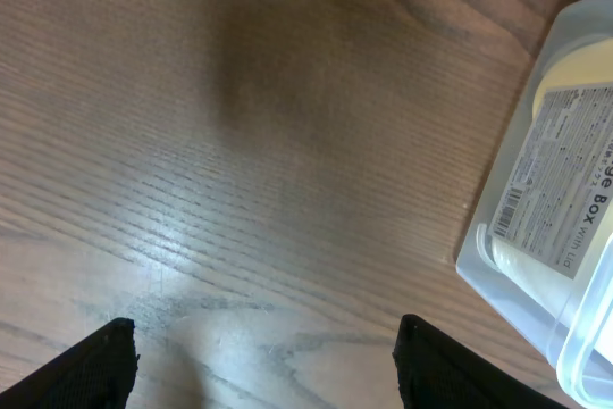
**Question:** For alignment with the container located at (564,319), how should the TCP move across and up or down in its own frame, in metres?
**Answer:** 0.124 m right / 0.034 m down.

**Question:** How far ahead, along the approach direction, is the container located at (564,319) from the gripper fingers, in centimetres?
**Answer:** About 4.3 cm.

